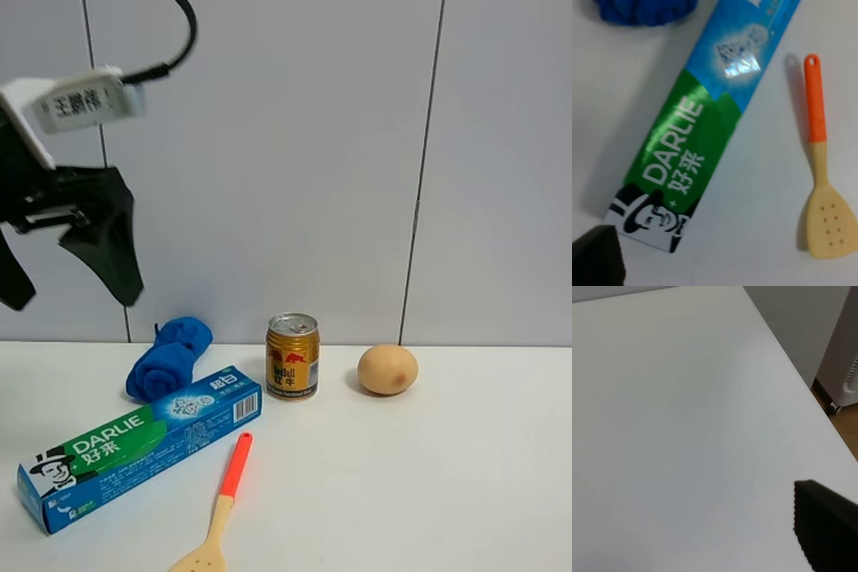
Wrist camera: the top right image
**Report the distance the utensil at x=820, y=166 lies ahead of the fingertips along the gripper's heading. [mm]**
175

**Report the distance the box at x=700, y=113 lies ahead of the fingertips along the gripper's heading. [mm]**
141

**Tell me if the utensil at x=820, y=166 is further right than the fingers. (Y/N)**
Y.

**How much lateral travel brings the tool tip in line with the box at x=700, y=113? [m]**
left by 0.038

